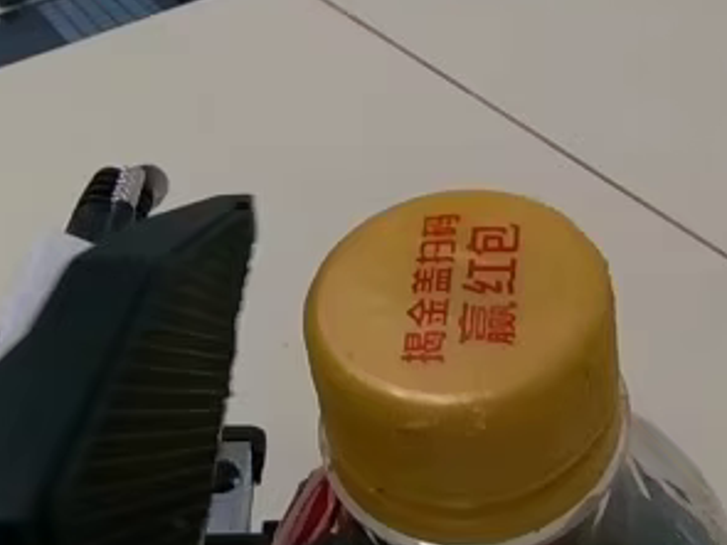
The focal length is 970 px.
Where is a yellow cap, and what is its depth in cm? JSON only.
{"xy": [462, 344], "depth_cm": 8.2}
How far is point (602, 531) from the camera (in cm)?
9.5
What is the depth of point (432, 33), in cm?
56.9
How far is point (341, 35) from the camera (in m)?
0.584
